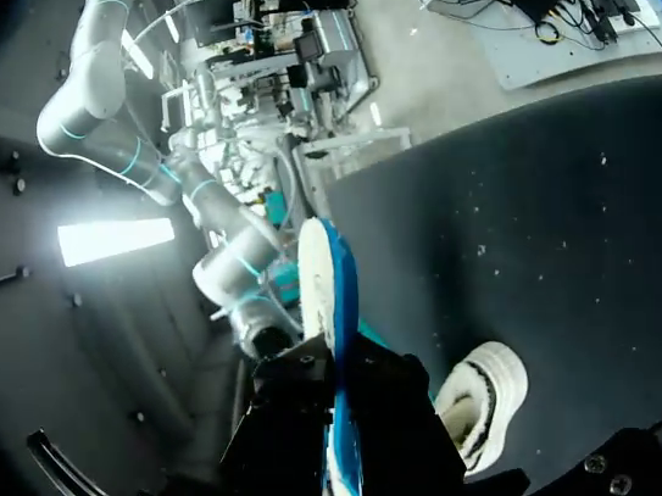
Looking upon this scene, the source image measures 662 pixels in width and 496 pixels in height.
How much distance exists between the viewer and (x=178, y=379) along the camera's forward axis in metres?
3.135

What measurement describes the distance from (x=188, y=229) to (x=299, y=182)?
4251 mm

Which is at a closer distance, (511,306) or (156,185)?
(511,306)

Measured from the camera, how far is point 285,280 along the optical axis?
2046mm

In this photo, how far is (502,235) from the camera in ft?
0.573

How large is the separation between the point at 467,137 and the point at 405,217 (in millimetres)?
161

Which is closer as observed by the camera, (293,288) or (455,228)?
(455,228)

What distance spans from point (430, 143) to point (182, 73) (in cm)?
649.4

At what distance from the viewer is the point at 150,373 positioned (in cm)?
247.0

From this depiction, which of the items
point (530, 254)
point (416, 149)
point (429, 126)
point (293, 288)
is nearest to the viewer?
point (530, 254)

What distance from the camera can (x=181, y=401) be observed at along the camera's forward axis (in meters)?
2.880

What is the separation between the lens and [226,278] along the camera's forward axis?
1.366ft

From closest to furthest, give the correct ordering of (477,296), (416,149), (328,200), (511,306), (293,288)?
(511,306), (477,296), (416,149), (328,200), (293,288)

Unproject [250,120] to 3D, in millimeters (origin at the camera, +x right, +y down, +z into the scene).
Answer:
(-1212, -1896, 3374)

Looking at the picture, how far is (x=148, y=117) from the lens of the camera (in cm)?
345.6

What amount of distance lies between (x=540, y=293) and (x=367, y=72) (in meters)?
1.792

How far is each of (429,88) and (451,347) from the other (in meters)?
1.227

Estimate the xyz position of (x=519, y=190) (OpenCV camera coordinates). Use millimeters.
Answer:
(134, -40, 145)

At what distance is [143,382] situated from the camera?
2.217 meters

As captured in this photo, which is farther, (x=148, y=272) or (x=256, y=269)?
(x=148, y=272)

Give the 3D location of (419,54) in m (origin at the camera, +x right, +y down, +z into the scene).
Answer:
(0.440, -0.973, 0.968)

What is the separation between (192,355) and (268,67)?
15.169 ft

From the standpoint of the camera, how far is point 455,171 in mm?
209
